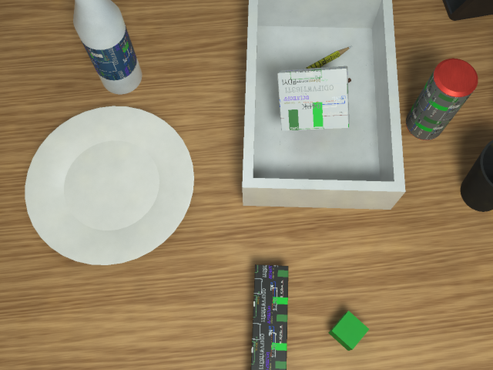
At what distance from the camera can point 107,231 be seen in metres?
0.727

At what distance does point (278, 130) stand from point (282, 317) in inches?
10.47

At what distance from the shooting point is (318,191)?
0.678 metres

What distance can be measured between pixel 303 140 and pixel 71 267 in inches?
14.11

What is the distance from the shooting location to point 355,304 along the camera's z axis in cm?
69.8

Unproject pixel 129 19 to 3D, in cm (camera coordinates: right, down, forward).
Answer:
(-18.0, -25.5, 84.4)

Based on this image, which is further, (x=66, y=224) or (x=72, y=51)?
(x=72, y=51)

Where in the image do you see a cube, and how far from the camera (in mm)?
(348, 331), 656 mm

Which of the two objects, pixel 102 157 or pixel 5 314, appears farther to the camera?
pixel 102 157

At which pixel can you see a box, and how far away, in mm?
(313, 98), 679 mm

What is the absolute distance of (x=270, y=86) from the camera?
2.625ft

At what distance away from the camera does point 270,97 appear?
2.605ft

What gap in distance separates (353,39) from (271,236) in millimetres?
330

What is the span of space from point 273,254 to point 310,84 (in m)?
0.225

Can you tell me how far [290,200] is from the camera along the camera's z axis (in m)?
0.713

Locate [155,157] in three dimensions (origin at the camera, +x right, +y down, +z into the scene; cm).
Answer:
(-12.7, -3.8, 76.1)

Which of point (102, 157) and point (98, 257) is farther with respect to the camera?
point (102, 157)

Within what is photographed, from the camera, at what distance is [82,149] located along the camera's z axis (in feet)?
2.513

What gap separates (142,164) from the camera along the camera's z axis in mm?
759
